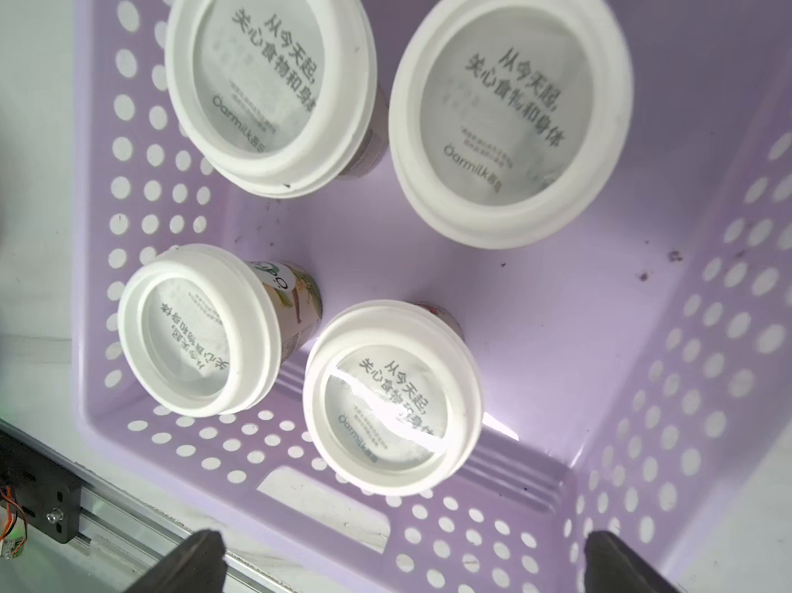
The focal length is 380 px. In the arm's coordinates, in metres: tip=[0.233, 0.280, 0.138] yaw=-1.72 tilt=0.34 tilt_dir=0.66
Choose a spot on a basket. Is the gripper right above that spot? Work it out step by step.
Basket: at (726, 290)
Where the gripper would land: (437, 453)
Error right in the image ≈ 0.101 m
Error up in the image ≈ 0.055 m
Image right, in the arm's axes = (cos(yaw), sin(yaw)) = (cos(-1.72), sin(-1.72)) = (-0.149, -0.989)
Image up, in the arm's axes = (-sin(yaw), cos(yaw)) = (0.989, -0.149)
Move = error right · image right + error up · image up = 0.101 · (-0.149, -0.989) + 0.055 · (0.989, -0.149) = (0.039, -0.108) m
Target = tip + move = (0.233, 0.280) + (0.039, -0.108) = (0.272, 0.172) m
Distance to move = √(0.039² + (-0.108)²) = 0.115 m
Lined up (within 0.02 m)? 0.115 ≥ 0.02, so no
